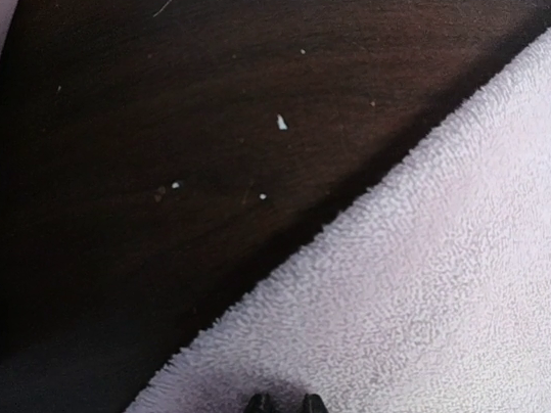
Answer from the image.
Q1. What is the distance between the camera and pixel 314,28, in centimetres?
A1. 9.8 cm.

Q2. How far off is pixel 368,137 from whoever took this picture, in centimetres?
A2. 9.8 cm.

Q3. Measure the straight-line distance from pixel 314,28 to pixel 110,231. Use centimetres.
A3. 8.6 cm.

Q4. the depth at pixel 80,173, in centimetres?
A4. 9.1 cm.

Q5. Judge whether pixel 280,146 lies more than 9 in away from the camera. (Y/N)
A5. N.

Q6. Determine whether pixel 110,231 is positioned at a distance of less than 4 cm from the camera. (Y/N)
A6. N.

